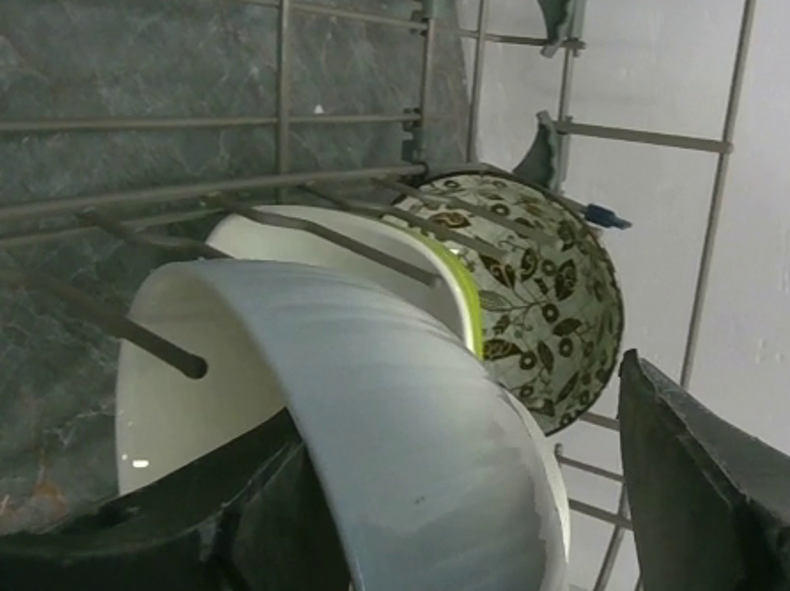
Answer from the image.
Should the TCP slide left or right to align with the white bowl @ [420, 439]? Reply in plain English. That's left.
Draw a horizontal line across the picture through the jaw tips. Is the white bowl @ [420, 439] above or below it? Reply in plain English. In the picture, the white bowl @ [420, 439] is below the jaw tips.
